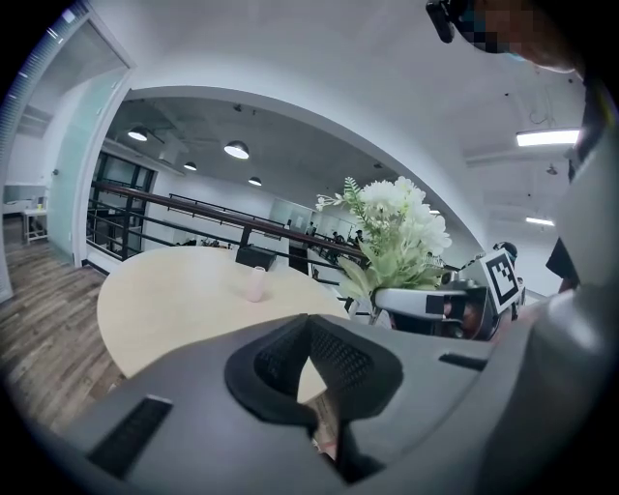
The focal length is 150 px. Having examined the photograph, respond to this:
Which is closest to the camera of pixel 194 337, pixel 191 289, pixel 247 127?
pixel 194 337

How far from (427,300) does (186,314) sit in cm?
51.7

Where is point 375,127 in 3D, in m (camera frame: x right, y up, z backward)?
(0.758, 1.372, -1.316)

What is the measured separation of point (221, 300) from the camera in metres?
0.439

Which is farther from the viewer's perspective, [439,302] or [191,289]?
[191,289]

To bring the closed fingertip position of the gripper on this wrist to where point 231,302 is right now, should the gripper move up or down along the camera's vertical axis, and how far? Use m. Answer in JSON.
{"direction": "down", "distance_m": 0.139}

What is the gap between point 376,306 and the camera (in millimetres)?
151

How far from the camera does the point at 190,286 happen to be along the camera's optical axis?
1.410 ft

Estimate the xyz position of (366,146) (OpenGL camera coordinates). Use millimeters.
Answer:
(645, 1144, -1419)

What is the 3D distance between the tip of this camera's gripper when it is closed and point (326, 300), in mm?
628

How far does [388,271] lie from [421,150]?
8.241 ft

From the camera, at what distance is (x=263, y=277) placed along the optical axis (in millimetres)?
503

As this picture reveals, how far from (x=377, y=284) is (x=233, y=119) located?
13.584ft

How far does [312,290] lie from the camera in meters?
0.765

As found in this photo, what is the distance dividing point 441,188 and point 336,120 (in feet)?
6.705

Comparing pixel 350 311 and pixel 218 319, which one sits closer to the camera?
pixel 218 319

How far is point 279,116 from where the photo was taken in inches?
92.77

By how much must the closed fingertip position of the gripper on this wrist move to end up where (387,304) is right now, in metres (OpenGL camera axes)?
(0.077, -0.010, -0.033)

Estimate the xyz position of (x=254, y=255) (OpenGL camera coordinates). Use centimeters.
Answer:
(-31.7, -5.5, -81.4)

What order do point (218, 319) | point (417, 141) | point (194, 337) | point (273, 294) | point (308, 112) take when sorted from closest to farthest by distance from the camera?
1. point (194, 337)
2. point (218, 319)
3. point (273, 294)
4. point (308, 112)
5. point (417, 141)

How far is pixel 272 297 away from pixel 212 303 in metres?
0.235

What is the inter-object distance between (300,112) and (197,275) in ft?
5.263

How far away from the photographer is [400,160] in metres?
1.486

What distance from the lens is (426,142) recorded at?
1.572 m

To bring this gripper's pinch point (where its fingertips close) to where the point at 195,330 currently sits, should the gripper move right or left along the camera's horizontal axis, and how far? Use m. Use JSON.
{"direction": "left", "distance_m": 0.290}

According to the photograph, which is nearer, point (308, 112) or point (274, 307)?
point (274, 307)

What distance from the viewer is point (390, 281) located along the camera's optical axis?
0.161m
